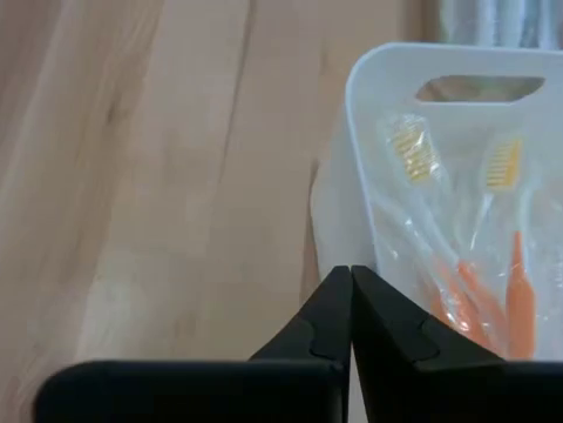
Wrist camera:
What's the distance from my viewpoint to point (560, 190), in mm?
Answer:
I'd say 198 mm.
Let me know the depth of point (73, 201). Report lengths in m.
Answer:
Around 0.174 m.
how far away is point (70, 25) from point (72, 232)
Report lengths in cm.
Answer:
They're about 10.5 cm apart.
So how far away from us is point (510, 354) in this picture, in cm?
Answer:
I'd say 17.6 cm.
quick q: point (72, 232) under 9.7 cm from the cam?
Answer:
Nope
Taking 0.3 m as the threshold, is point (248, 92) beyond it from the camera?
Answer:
Nope
